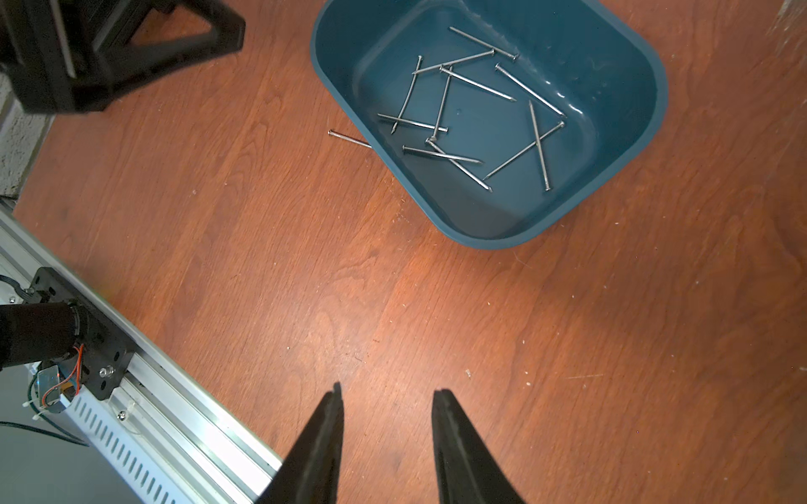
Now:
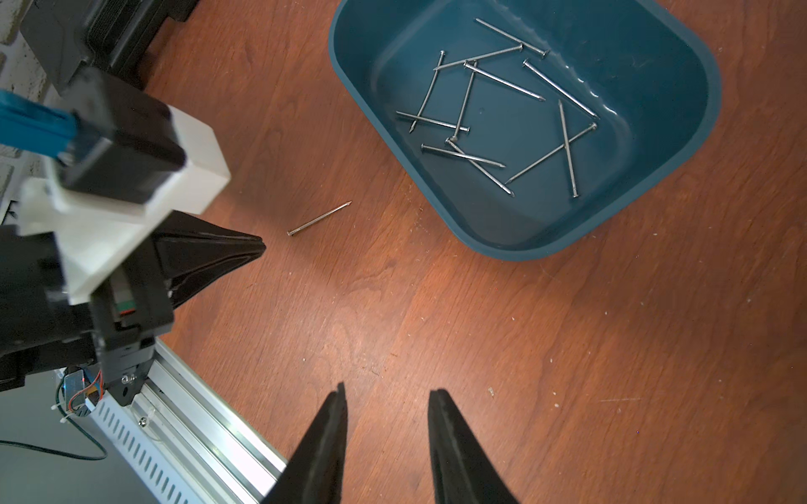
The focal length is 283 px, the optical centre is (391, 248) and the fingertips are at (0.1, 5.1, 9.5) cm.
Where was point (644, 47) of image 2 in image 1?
[601, 51]
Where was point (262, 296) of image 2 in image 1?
[247, 287]
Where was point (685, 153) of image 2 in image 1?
[638, 146]
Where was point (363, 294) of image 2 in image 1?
[347, 282]
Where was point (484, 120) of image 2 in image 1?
[462, 120]
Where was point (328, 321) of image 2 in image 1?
[312, 309]
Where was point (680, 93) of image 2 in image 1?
[633, 92]
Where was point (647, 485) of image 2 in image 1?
[609, 454]
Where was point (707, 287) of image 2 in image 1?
[661, 270]
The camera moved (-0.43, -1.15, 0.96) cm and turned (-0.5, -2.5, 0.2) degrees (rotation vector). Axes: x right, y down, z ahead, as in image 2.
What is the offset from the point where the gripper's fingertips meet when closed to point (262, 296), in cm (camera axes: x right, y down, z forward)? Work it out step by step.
In image 1: (247, 287)
Lens distortion: small
Corrected for the turn = (247, 287) rotated by (0.5, 2.5, -0.2) degrees = (263, 284)
Parallax in y = 284 - 296 = -12 px
Pixels from centre = 284 - 248 = 36 px
Depth = (focal length × move down - pixels from centre × move ahead) / parallax = (283 × (-1.15) - 36 × 0.96) / (-12) = (-325.45 - 34.56) / (-12) = -360.01 / (-12) = 30.0 cm
Right of the camera ≈ -13.6 cm
Down from the camera ≈ 4.8 cm
From the fingertips = (right, down, depth) - fingertips = (-13.6, 4.8, 30.0) - (0.1, 5.1, 9.5) = (-13.7, -0.3, 20.5) cm
Would closing now pinch that exact spot? no
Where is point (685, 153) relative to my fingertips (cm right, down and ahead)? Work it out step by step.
In image 1: (638, 146)
Lens distortion: small
Corrected for the turn = (638, 146) rotated by (0.5, 2.5, -0.2) degrees = (661, 138)
Parallax in x = 661 - 685 = -24 px
Pixels from centre = 661 - 391 = 270 px
Depth = (focal length × move right - pixels from centre × move ahead) / parallax = (283 × (-0.43) - 270 × 0.96) / (-24) = (-121.69 - 259.2) / (-24) = -380.89 / (-24) = 15.9 cm
Right of the camera ≈ 16.6 cm
Down from the camera ≈ -5.0 cm
From the fingertips = (right, down, depth) - fingertips = (16.6, -5.0, 15.9) - (0.1, 5.1, 9.5) = (16.5, -10.1, 6.4) cm
Would closing now pinch that exact spot? no
